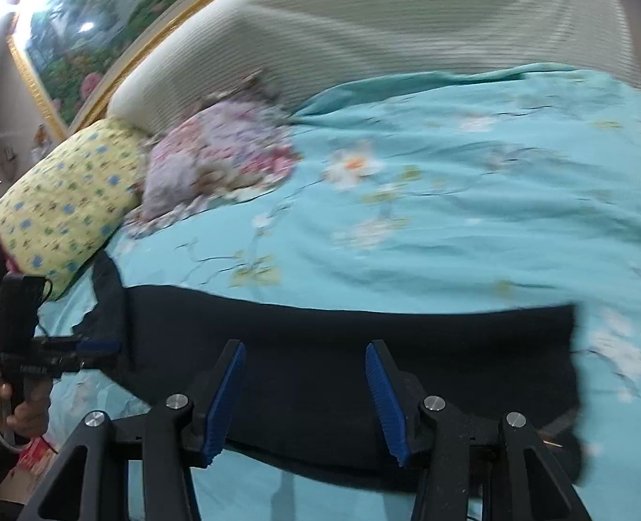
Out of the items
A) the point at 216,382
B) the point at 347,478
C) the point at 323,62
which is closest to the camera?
the point at 216,382

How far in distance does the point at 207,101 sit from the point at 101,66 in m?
0.763

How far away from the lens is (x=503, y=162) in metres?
0.270

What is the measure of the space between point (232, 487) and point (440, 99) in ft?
1.950

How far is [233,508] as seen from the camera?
5.79 inches

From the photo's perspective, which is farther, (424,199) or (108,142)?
(108,142)

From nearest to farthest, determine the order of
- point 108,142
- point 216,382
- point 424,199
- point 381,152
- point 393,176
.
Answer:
point 216,382 → point 424,199 → point 393,176 → point 381,152 → point 108,142

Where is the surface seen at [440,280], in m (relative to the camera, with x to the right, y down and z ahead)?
(0.097, 0.015, 0.222)

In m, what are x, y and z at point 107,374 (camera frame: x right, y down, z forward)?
(-0.299, 0.158, 0.307)

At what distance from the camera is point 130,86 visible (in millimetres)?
592

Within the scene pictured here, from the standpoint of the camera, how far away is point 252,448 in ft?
0.592

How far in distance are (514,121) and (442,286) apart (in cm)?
34.0

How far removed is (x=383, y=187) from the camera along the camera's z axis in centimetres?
35.6

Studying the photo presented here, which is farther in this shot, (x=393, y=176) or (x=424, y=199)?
(x=393, y=176)

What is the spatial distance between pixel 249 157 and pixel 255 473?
49.9 centimetres

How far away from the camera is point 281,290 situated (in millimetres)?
305

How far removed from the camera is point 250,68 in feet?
1.648

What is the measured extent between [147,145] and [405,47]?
0.691 meters

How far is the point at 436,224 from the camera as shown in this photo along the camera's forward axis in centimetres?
27.0

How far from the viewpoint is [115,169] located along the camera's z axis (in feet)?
2.055

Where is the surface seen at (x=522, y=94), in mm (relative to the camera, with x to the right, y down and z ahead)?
(347, -284, 347)

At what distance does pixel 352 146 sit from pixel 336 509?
45.0 centimetres

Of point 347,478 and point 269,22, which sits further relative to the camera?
point 269,22
